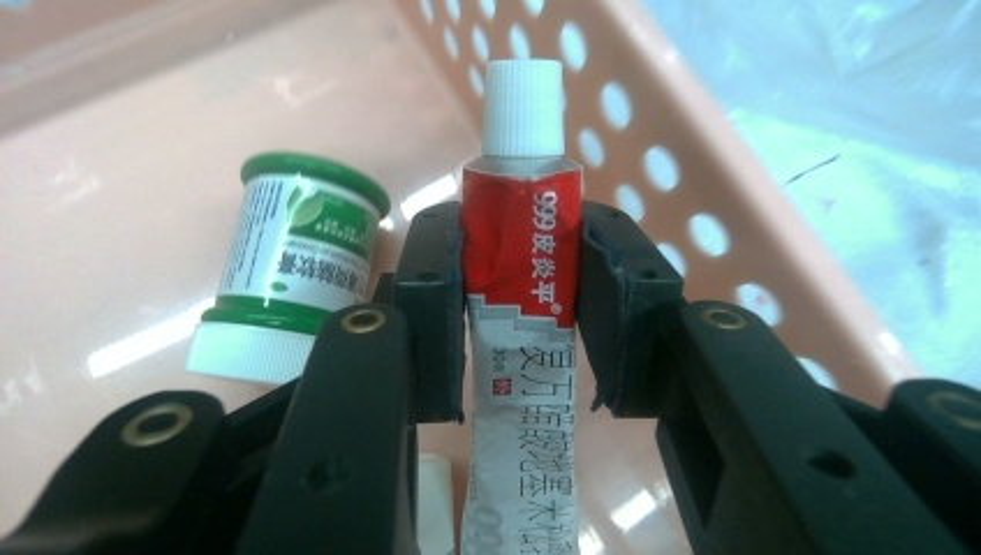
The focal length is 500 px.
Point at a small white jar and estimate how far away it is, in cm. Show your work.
Pixel: (294, 271)
Endpoints: (260, 379), (325, 157)
Span in the image = sqrt((325 - 260)**2 + (379 - 157)**2) = 231 px
True span ~ 5.5 cm
Distance = focal length * true span / span in the image = 500 * 5.5 / 231 = 11.9 cm
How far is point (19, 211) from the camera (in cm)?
15.2
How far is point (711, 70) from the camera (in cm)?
17.9
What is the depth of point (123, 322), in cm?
14.6
